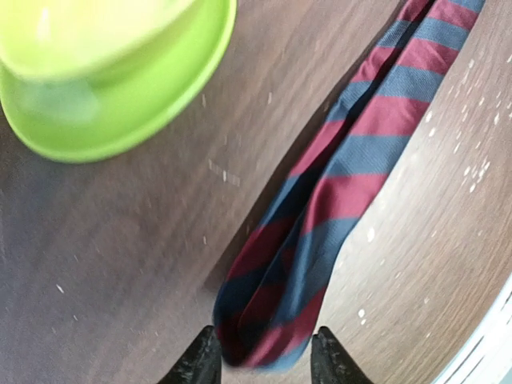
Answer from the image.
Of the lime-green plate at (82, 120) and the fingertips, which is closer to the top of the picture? the lime-green plate at (82, 120)
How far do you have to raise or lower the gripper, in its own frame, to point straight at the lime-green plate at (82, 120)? up by 7.7 cm
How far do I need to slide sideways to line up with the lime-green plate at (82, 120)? left by 9.8 cm
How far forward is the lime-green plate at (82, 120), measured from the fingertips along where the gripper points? 6.0 cm
